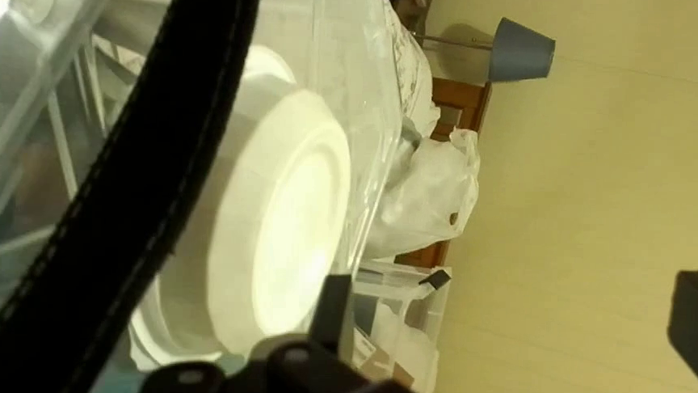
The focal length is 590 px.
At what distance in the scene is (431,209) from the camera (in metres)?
1.222

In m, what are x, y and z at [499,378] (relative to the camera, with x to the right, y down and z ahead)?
(0.449, 0.544, 1.717)

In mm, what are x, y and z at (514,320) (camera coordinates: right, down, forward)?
(501, 377, 1751)

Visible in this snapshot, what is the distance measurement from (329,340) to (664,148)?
74.46 inches

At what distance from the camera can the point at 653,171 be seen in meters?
1.734

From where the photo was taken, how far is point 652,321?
1.629 m

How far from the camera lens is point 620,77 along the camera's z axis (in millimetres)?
1828

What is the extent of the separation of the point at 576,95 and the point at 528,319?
73.0 centimetres

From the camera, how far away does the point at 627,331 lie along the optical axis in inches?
64.77

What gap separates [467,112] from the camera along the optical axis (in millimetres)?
1762

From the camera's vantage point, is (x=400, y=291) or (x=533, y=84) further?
(x=533, y=84)

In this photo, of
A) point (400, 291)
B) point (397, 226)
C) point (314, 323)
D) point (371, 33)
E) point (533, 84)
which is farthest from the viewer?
point (533, 84)

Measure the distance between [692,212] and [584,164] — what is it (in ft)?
1.124

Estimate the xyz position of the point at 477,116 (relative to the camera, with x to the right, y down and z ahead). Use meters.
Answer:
(0.389, -0.240, 1.766)

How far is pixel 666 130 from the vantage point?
5.739 feet

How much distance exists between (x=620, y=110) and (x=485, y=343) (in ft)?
2.774

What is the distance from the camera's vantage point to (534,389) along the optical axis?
1.680m

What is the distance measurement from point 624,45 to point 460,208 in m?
0.992

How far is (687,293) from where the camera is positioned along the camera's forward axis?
0.477ft

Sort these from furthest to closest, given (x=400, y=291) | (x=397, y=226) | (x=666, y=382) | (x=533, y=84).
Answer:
(x=533, y=84) → (x=666, y=382) → (x=397, y=226) → (x=400, y=291)

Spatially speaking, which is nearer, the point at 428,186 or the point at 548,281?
the point at 428,186

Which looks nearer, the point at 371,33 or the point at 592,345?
the point at 371,33

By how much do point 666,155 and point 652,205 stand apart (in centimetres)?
16.4
